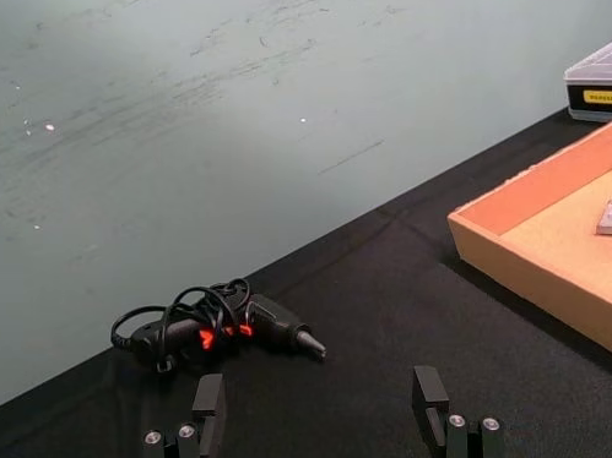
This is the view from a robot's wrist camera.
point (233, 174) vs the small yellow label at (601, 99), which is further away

Point (233, 174).

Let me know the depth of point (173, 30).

615 mm.

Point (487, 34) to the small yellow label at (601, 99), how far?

356 mm.

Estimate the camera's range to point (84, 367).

428 mm.

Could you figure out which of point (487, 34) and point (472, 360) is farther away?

Point (487, 34).

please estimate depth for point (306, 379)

326 mm.

